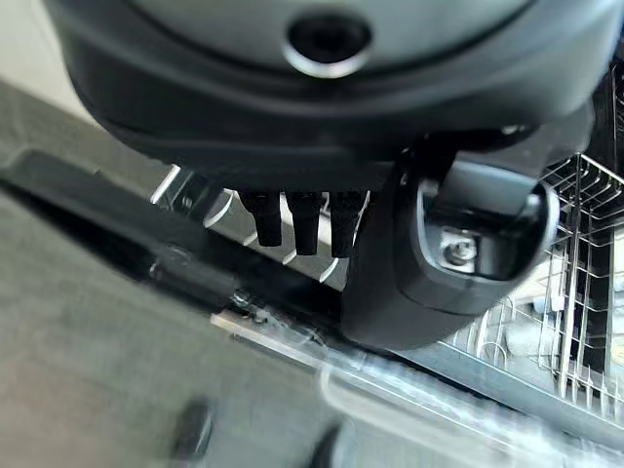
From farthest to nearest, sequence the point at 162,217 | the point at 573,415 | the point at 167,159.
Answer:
the point at 573,415 > the point at 162,217 > the point at 167,159

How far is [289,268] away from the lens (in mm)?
133

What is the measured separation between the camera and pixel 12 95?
64.9 centimetres

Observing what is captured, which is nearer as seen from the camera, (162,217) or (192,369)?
(162,217)

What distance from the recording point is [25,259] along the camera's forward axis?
0.584 m

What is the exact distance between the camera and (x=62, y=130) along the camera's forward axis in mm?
662

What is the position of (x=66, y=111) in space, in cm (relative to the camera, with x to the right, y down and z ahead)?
(-59.5, -31.0, 67.4)

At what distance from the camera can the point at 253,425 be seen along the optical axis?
24.04 inches

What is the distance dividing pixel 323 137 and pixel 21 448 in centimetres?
80.8

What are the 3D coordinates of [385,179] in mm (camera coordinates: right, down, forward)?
(15, -17, 75)

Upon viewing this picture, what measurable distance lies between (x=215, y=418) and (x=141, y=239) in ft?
1.989

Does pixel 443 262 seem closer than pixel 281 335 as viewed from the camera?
Yes

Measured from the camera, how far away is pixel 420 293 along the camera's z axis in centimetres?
6.7

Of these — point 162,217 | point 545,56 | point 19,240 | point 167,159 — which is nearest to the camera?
point 545,56

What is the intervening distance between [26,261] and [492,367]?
2.645 feet

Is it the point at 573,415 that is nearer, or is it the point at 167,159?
the point at 167,159

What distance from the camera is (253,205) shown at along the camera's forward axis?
0.392ft

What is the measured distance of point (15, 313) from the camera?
55.7 centimetres

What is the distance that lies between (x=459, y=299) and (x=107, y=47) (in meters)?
0.078

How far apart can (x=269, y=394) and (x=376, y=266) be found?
651mm

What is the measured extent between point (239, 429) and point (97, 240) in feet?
2.011

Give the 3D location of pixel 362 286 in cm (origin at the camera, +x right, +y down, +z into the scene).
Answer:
(1.0, 1.1, 8.5)

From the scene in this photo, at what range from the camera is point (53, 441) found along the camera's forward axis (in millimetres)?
526
